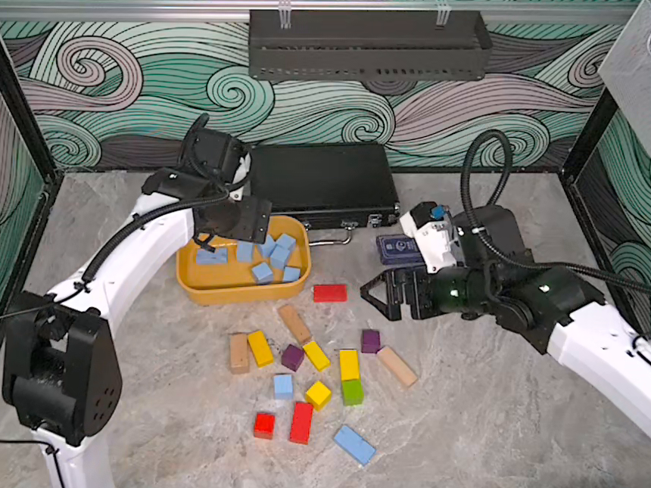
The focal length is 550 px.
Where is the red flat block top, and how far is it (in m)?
(320, 291), 1.039 m
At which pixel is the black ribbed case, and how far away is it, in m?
(289, 177), 1.181 m
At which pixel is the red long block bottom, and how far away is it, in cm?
(301, 411), 88.1 cm
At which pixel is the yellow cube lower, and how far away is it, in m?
(319, 394), 0.884 m
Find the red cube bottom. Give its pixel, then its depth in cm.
(264, 425), 86.7 cm
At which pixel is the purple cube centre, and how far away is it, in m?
(293, 356), 0.931 m
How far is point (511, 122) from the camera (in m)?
1.192
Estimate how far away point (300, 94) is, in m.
1.135
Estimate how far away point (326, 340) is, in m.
0.973
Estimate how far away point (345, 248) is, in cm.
109.4
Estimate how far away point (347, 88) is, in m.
1.140
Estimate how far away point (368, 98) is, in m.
1.158
